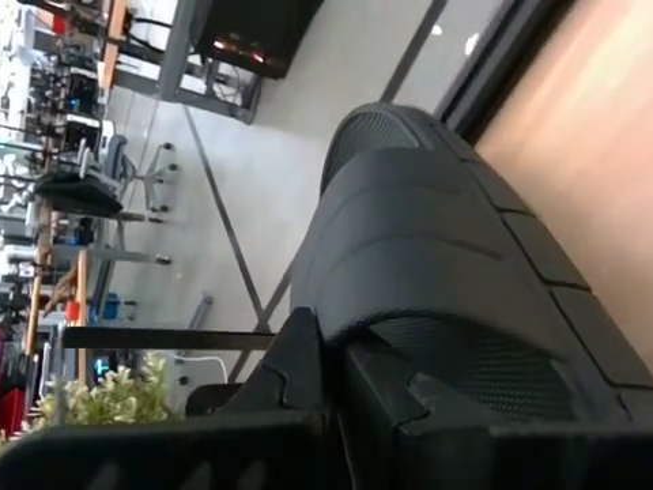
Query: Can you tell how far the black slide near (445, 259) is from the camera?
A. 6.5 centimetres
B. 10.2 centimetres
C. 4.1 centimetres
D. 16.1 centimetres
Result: B
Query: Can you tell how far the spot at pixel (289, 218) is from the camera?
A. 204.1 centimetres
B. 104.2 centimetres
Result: A
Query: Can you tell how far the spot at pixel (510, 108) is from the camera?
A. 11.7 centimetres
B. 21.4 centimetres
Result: B
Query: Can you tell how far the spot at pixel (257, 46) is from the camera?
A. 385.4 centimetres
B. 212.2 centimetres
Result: B
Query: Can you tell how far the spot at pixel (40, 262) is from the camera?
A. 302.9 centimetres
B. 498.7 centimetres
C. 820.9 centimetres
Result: A
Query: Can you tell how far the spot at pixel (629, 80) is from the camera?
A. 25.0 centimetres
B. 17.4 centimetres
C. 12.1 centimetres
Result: B
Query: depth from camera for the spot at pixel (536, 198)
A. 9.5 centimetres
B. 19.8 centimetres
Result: B
